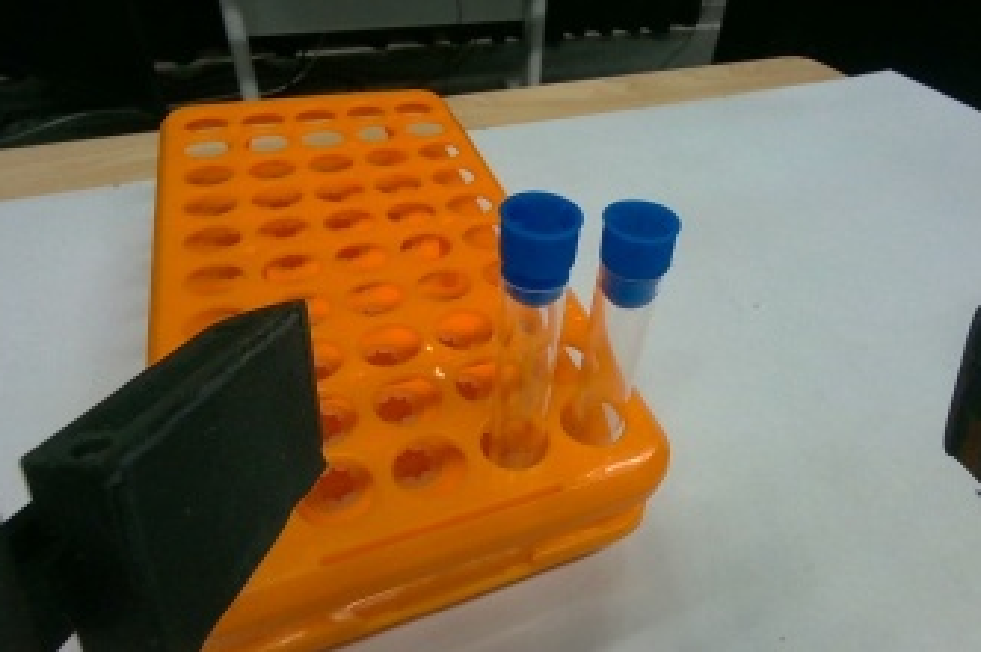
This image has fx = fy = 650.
Tell which is farther away: the blue cap located at column 543, row 217 or the orange rack.
Answer:
The orange rack.
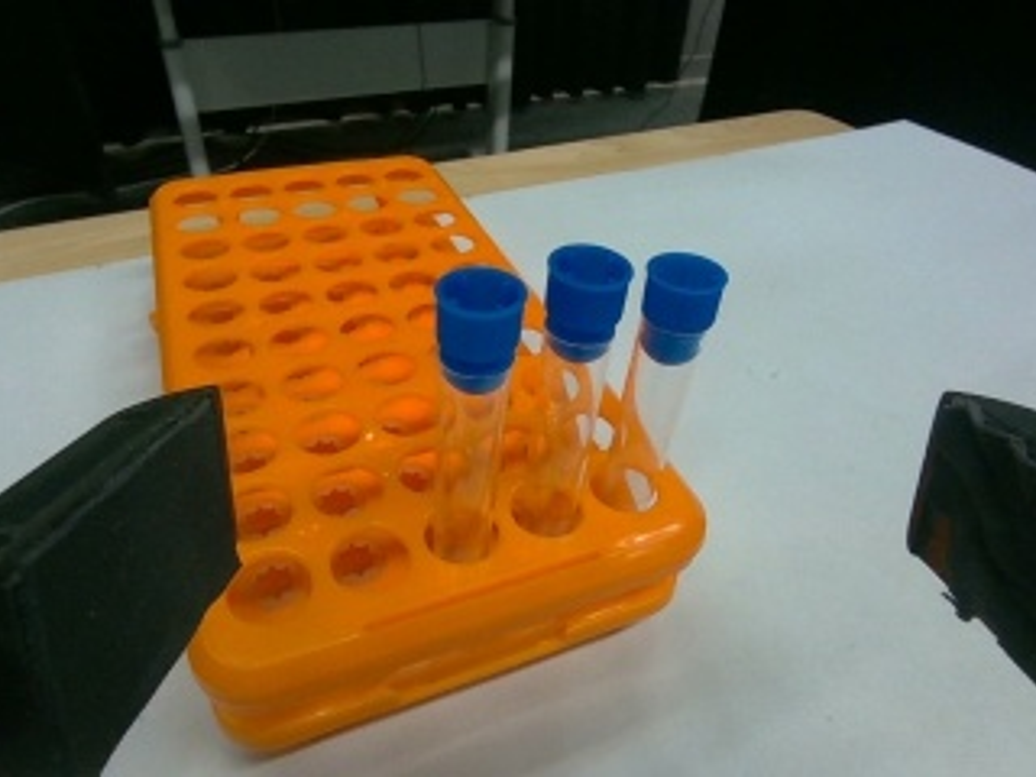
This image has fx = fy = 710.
Tell which is farther away: the blue cap located at column 477, row 292 or the orange rack.
Answer:
The orange rack.
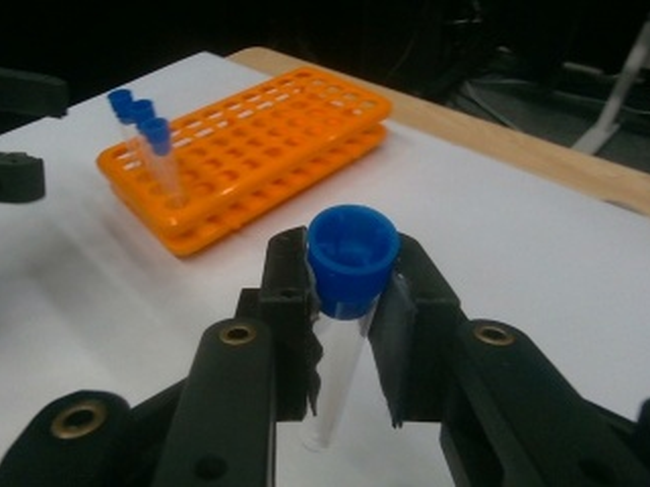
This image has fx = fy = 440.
Tell which is farther away: the blue-capped test tube located at column 155, row 126 or the orange rack.
Answer:
The orange rack.
